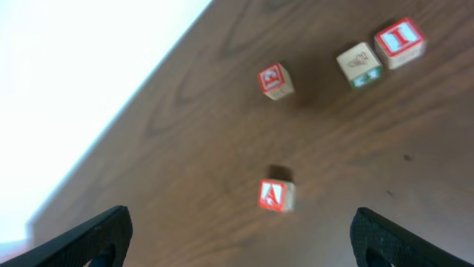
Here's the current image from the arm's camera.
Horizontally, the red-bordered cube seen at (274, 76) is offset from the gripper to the right.
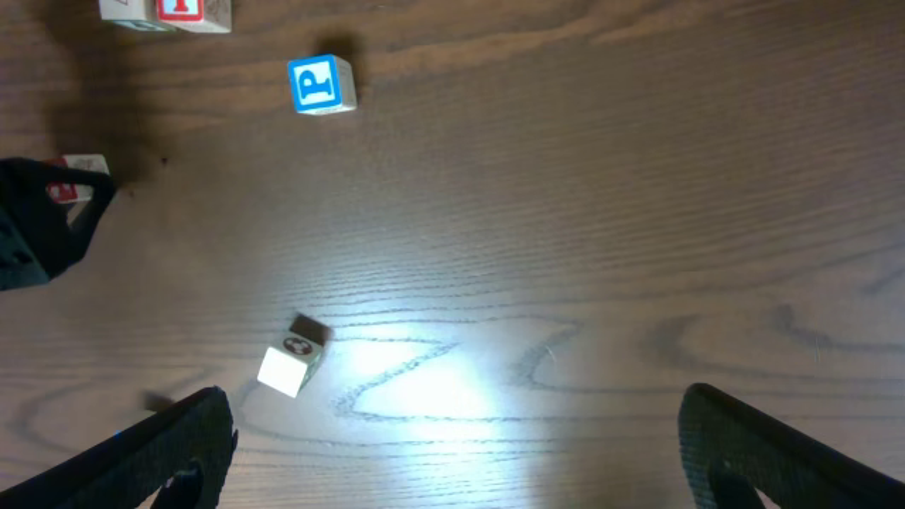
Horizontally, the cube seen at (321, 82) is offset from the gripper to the left.
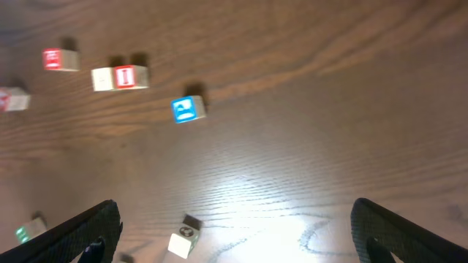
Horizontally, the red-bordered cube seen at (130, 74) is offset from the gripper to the left.
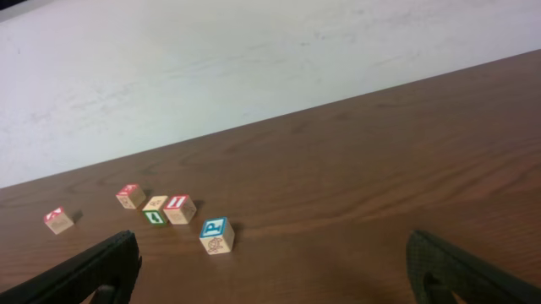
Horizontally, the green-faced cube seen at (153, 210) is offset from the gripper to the left.
